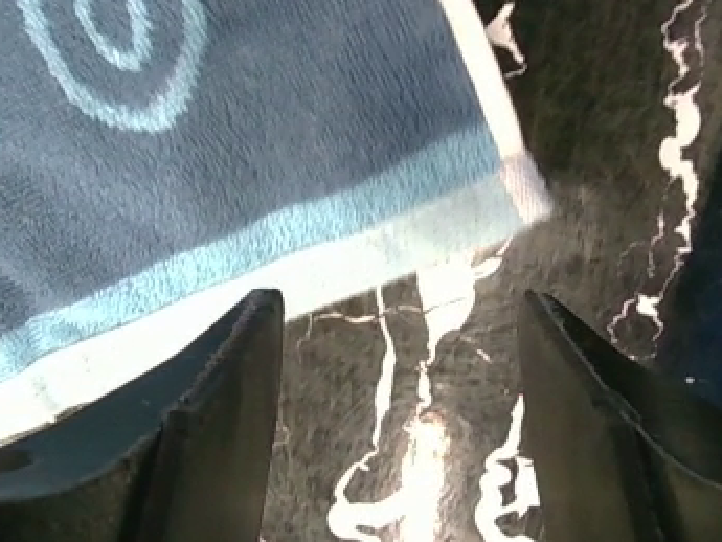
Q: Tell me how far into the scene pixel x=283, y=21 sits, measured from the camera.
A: 16.0 centimeters
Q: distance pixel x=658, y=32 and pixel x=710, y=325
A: 7.0 centimeters
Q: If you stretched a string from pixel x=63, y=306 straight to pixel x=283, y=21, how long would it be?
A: 9.1 centimeters
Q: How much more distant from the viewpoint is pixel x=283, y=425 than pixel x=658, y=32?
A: 6.4 centimeters
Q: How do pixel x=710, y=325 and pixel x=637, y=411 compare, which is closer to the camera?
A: Pixel x=637, y=411
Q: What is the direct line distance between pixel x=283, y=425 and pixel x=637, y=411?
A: 13.7 centimeters
